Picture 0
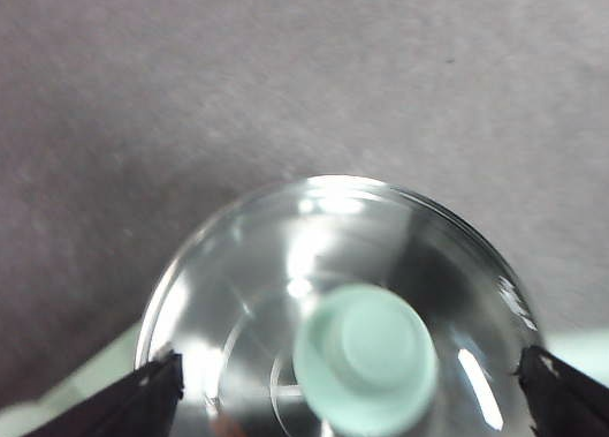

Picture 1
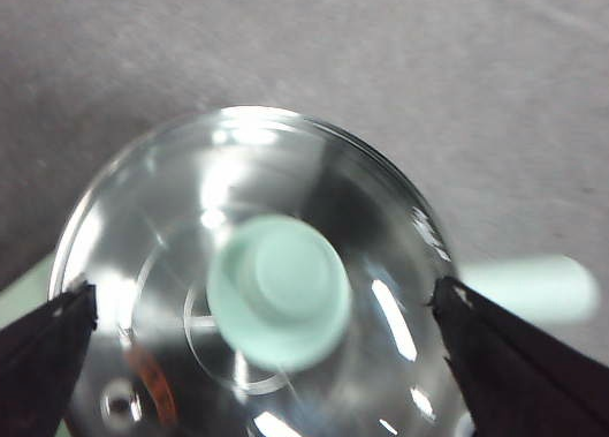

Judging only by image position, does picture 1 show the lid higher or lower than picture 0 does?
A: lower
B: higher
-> B: higher
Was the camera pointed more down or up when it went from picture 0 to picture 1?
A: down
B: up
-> A: down
